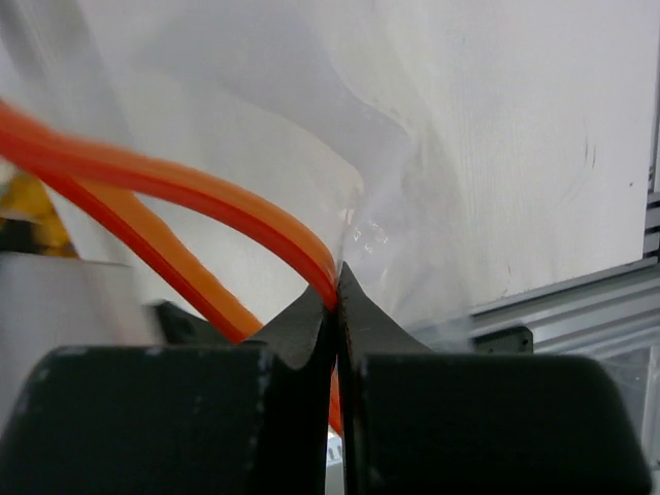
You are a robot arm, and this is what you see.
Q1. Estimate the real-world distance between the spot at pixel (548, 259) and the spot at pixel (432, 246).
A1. I'd say 135 mm.

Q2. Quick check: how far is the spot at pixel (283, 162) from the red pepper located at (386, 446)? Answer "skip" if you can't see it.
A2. skip

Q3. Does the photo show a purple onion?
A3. No.

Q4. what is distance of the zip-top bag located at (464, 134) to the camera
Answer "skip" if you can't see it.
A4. Somewhere near 374 mm.

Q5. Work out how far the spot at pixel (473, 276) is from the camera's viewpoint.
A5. The depth is 416 mm.

